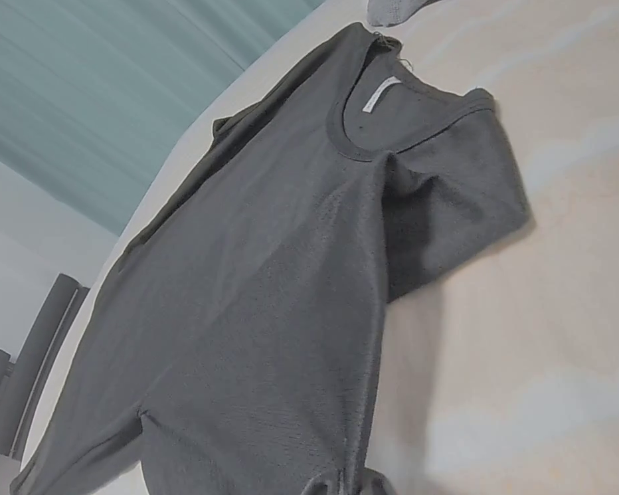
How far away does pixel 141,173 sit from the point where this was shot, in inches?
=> 83.4
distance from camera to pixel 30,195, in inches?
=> 83.7
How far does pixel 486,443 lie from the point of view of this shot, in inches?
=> 2.8
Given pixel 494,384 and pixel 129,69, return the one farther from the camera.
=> pixel 129,69
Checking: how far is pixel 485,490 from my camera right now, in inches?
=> 2.5
